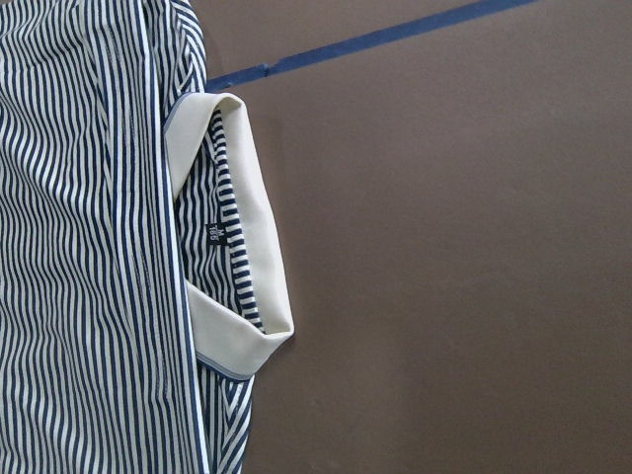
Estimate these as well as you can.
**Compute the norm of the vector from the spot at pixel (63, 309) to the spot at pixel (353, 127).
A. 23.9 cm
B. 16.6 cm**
A

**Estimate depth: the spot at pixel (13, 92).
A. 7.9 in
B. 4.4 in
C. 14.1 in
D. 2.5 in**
C

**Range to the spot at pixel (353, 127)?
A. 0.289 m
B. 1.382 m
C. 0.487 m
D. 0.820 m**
A

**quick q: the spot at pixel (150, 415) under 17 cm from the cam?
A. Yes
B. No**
B

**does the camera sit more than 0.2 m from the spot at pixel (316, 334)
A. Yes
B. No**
A

